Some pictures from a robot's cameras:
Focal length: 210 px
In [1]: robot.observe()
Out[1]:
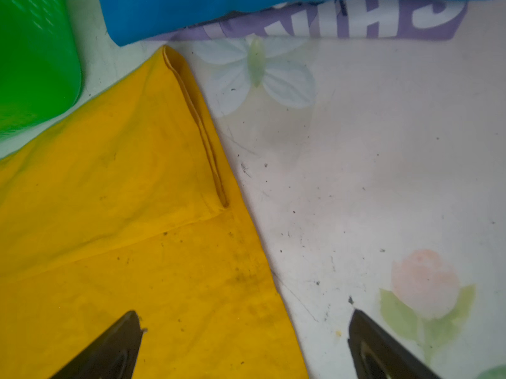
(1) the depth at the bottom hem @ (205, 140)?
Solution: 16.9 cm
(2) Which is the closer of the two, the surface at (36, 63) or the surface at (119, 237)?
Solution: the surface at (36, 63)
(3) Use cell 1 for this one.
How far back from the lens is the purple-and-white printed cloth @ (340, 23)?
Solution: 14.3 cm
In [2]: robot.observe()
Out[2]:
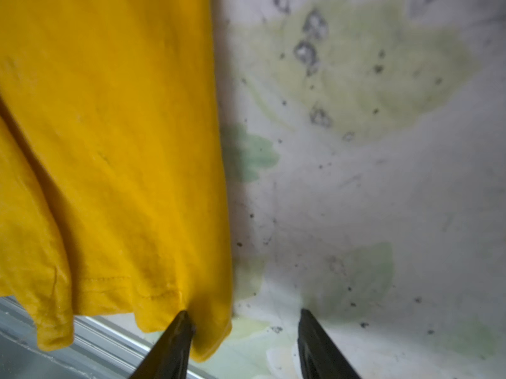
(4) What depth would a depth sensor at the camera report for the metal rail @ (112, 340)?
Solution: 16.2 cm
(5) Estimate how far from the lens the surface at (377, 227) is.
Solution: 7.2 cm
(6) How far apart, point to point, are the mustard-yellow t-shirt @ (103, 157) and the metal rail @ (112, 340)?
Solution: 16.1 cm
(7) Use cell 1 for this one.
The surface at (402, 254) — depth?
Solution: 15.1 cm
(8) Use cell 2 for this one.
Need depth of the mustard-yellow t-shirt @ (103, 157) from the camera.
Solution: 7.9 cm
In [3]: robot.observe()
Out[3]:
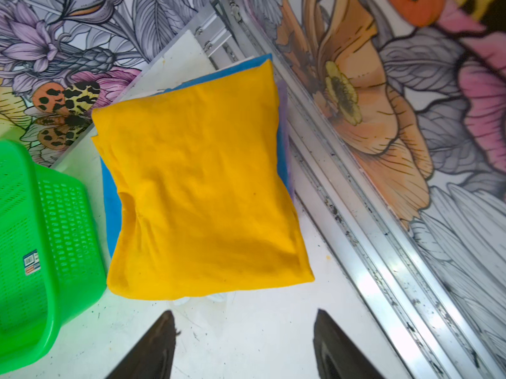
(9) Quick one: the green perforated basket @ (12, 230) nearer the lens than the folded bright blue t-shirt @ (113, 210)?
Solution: no
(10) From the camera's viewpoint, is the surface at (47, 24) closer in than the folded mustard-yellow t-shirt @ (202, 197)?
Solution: no
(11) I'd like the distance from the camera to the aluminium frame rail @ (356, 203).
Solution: 27.6 cm
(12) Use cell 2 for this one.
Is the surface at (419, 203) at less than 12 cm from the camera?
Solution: yes
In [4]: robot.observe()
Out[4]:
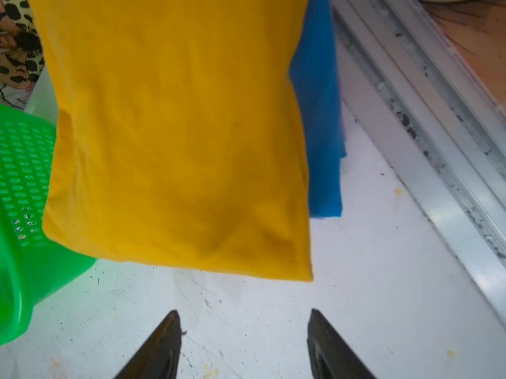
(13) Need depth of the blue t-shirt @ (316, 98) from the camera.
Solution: 13.2 cm
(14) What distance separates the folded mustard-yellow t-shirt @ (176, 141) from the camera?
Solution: 12.0 cm
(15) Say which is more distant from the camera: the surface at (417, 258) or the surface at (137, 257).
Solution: the surface at (417, 258)
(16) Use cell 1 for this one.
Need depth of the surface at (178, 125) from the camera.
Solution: 16.7 cm
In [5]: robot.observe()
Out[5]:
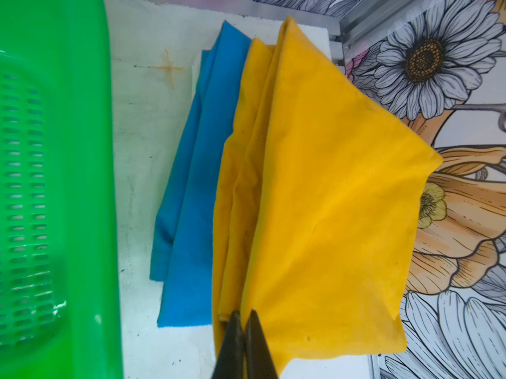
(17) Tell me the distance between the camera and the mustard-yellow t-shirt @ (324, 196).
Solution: 13.2 cm
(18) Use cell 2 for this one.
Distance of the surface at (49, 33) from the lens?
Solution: 6.6 cm
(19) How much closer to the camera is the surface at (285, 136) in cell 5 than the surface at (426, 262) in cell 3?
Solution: 14.0 cm
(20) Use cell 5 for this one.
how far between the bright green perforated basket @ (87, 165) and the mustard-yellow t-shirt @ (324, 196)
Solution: 12.0 cm
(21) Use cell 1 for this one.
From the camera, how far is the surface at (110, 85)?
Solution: 18.8 cm
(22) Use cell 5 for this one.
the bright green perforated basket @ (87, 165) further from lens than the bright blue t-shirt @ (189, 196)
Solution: no
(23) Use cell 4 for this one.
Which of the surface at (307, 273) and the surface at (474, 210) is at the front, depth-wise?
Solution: the surface at (307, 273)
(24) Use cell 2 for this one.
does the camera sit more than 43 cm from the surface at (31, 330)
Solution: no
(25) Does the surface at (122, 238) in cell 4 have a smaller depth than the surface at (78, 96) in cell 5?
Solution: no
